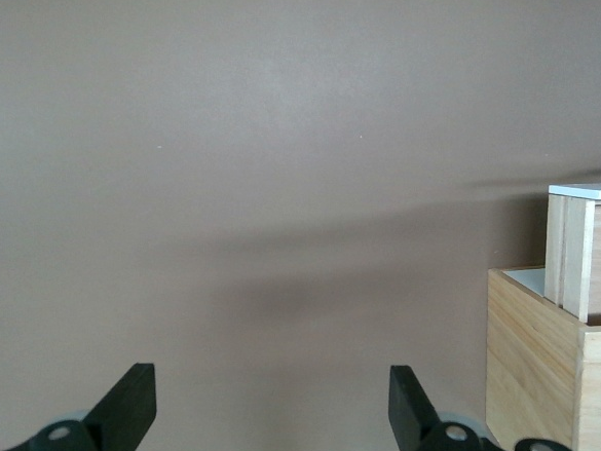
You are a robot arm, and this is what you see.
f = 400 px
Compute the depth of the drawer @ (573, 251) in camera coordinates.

0.409 meters.

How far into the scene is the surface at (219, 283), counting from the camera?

0.583 meters.

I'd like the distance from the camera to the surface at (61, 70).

0.522 meters.

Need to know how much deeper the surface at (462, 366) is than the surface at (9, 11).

0.101 meters.

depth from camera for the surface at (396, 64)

0.520 meters.

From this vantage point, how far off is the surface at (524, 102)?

0.530 meters.

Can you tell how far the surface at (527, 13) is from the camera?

0.508 meters.

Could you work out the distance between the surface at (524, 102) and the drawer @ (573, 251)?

0.228 meters.

